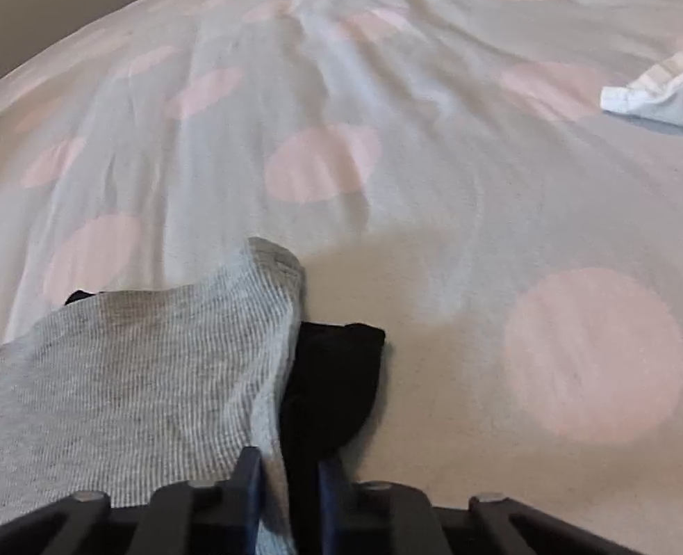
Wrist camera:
Operator: As seen in the photo, which lies farther from the camera: the point at (337, 447) or the point at (499, 142)?
Robot: The point at (499, 142).
Operator: Is the point at (277, 383) less than 7.8 cm from the camera? (Y/N)
Robot: N.
Operator: Estimate depth: the point at (411, 498). A rough figure will do.
Robot: About 9 cm.
Operator: What's the 3D distance the point at (26, 39) to the point at (499, 142)? A rough figure will do.
Robot: About 193 cm.
Operator: Which is closer to the camera if you compare the point at (208, 549) and the point at (108, 328)?
Robot: The point at (208, 549).
Operator: How far apart, point to point, are the point at (208, 549) and the point at (277, 383)? A rough figure will do.
Robot: About 8 cm.
Operator: Can you tell how far the point at (26, 39) is from the camera? A rough figure will do.
Robot: About 151 cm.
Operator: Any idea how far the point at (411, 498) is from the point at (337, 447)? A rough figure will do.
Robot: About 6 cm.
